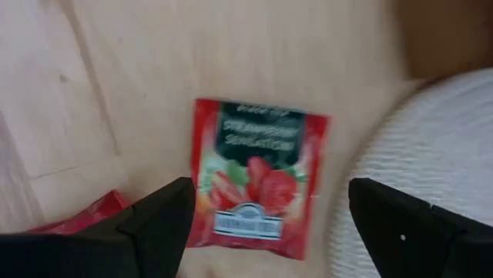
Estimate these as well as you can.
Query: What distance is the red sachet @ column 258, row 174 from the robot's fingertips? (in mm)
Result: around 15 millimeters
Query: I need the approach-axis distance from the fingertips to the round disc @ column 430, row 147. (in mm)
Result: around 22 millimeters
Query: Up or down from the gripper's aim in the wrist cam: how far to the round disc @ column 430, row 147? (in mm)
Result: up 8 millimeters
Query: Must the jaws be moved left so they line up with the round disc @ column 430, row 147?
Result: no
